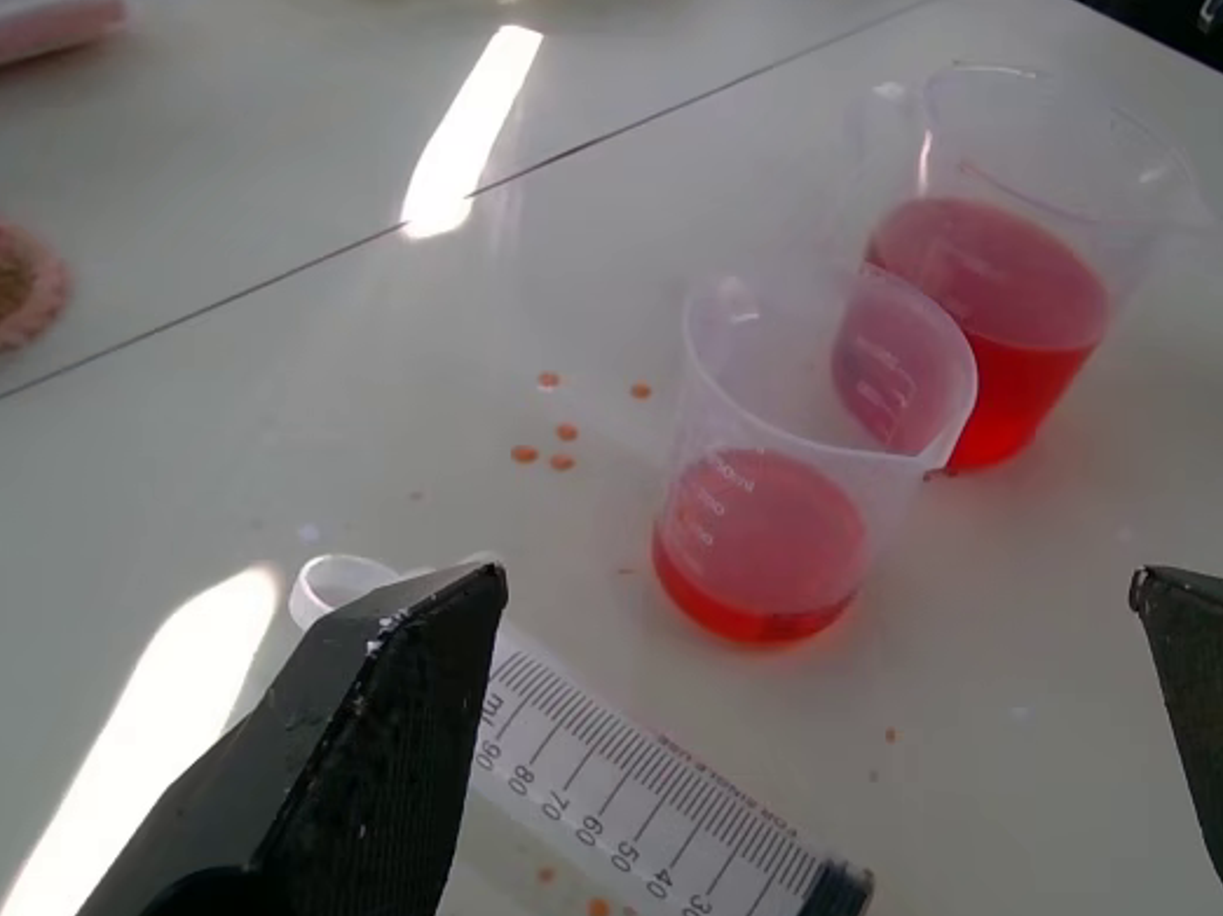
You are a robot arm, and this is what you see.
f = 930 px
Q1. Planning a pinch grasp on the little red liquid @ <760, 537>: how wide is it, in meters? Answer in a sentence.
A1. The estimated width of the little red liquid @ <760, 537> is 0.060 m.

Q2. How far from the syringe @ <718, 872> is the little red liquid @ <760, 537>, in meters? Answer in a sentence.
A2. The vector from the little red liquid @ <760, 537> to the syringe @ <718, 872> has a length of 0.086 m.

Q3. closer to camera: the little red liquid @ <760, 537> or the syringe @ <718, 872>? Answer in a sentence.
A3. Between the little red liquid @ <760, 537> and the syringe @ <718, 872>, the one that comes first in depth is the syringe.

